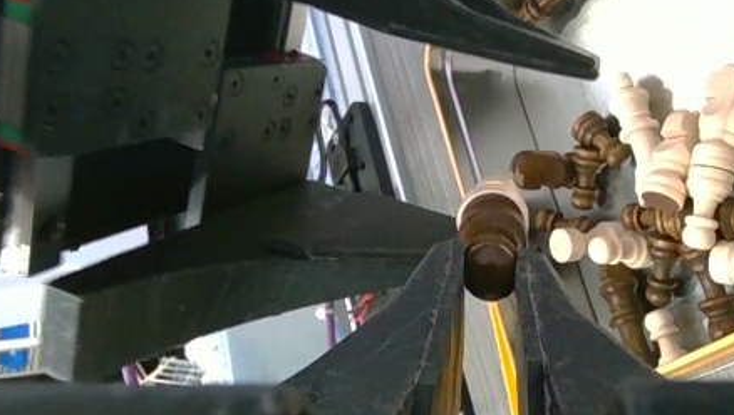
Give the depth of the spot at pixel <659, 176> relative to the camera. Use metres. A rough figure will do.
0.24
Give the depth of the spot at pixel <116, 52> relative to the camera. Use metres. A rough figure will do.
0.15
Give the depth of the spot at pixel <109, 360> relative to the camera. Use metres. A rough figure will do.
0.16
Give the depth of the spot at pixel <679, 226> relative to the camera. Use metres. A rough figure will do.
0.25
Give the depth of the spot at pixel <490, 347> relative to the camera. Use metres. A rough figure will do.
0.40
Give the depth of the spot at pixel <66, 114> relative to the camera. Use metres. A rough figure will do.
0.15
